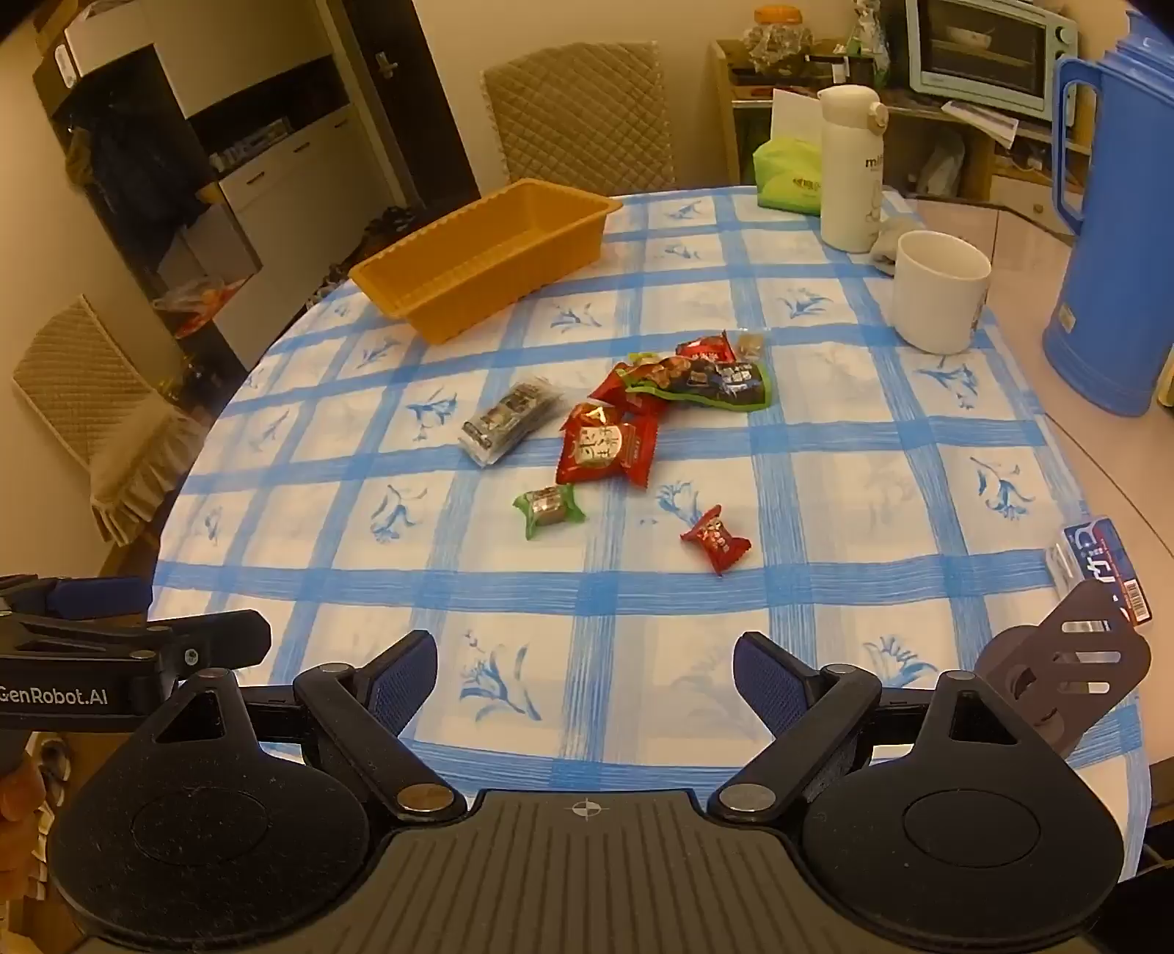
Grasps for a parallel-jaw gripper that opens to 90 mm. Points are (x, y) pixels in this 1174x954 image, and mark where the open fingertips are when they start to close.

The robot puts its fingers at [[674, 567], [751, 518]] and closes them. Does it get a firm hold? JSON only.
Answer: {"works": true}

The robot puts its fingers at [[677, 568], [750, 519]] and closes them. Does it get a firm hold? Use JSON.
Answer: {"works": true}

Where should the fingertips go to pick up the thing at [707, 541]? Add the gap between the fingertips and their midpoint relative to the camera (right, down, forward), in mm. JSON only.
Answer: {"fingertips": [[685, 561], [742, 523]], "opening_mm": 43, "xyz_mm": [77, 21, 324]}

